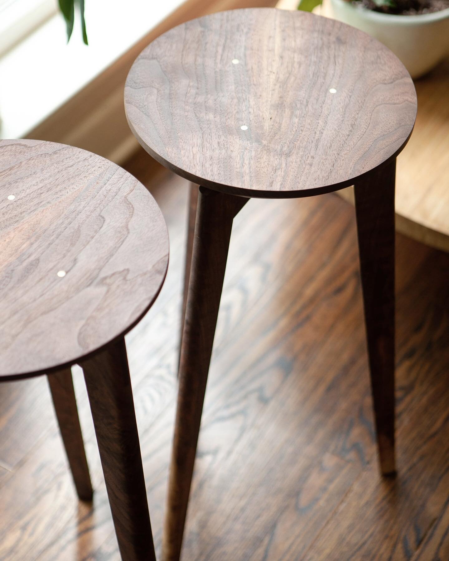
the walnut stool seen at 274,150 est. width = 10.8 inches
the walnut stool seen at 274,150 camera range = 39.1 inches
